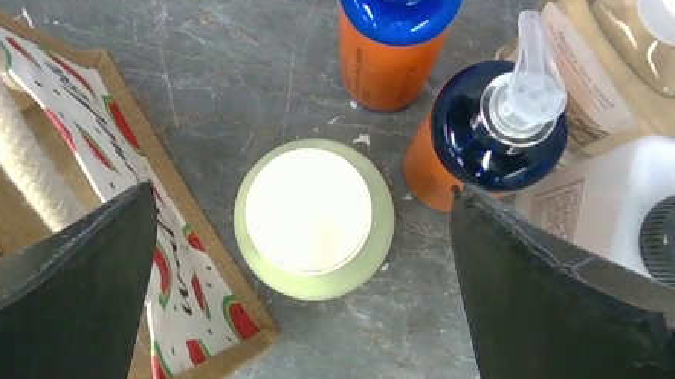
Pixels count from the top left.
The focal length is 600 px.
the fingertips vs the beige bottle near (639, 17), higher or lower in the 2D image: lower
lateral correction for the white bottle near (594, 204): right
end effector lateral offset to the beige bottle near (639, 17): 12.6cm right
